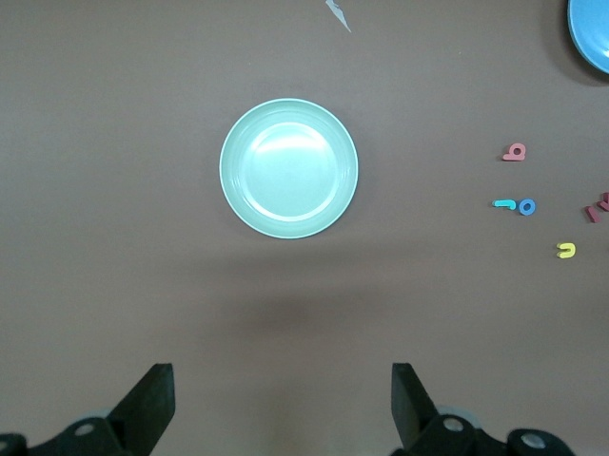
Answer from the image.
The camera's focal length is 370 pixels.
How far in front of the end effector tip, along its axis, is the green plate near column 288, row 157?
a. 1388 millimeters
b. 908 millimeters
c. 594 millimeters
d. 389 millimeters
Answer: d
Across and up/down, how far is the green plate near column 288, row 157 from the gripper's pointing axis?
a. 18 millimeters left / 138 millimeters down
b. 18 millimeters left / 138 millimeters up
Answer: b
